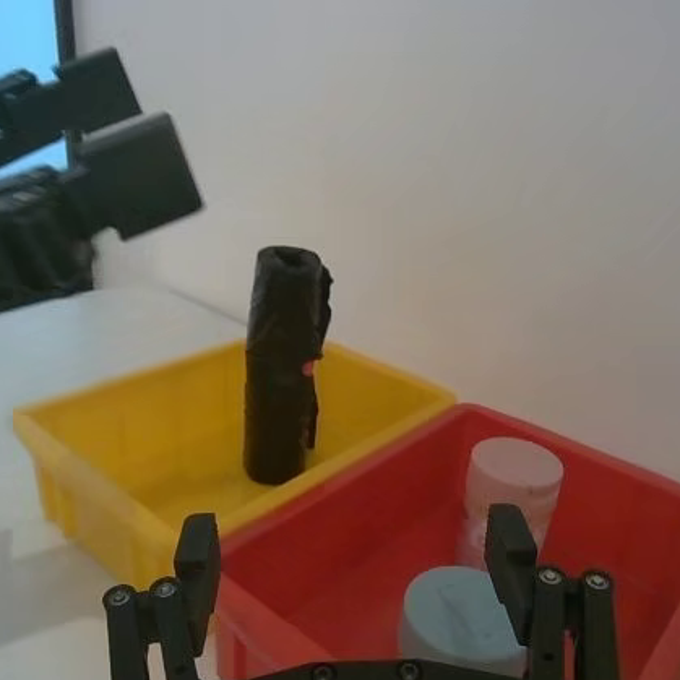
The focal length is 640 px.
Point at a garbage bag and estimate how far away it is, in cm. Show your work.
Location: (286, 365)
Opposite edges: (246, 361), (314, 370)
Span in the image = sqrt((314 - 246)^2 + (370 - 361)^2) = 69 px
True span ≈ 4.4 cm
Depth = focal length * true span / span in the image = 640 * 4.4 / 69 = 40.8 cm
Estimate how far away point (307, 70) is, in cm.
55.3
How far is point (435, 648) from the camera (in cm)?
22.7
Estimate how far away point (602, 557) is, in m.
0.388
